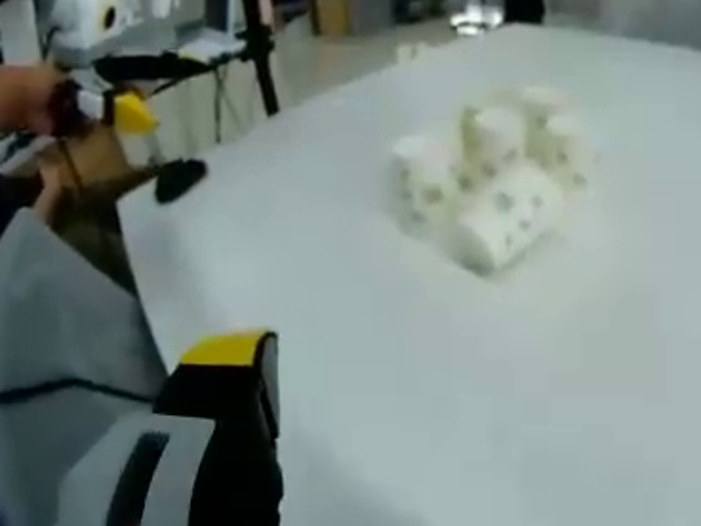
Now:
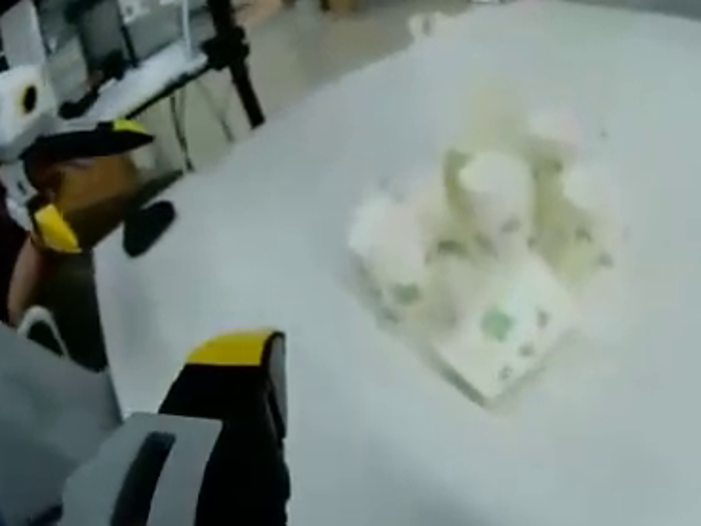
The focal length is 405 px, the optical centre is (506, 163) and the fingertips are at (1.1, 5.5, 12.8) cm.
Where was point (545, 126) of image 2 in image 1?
[539, 96]
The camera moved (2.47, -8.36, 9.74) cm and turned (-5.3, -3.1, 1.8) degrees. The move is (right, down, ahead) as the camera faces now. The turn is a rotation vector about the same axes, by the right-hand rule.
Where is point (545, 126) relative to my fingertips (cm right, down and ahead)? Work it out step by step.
Same point in image 1: (539, 96)
Lens distortion: small
Corrected for the turn = (539, 96) rotated by (5.3, 3.1, -1.8) degrees = (559, 55)
Parallax in y = 55 - 126 = -71 px
Pixels from centre = 55 - 163 = -108 px
Depth = (focal length × move down - pixels from centre × move ahead) / parallax = (405 × (-8.36) - (-108) × 9.74) / (-71) = (-3385.8 - (-1051.92)) / (-71) = -2333.88 / (-71) = 32.9 cm
Right of the camera = (x - centre x) × depth / focal length = (545 - 506) × 32.9 / 405 = 3.2 cm
Down from the camera = (y - centre y) × depth / focal length = (126 - 163) × 32.9 / 405 = -3.0 cm
Offset = (right, down, depth) - fingertips = (3.2, -3.0, 32.9) - (1.1, 5.5, 12.8) = (2.1, -8.5, 20.1) cm
Between the fingers? no
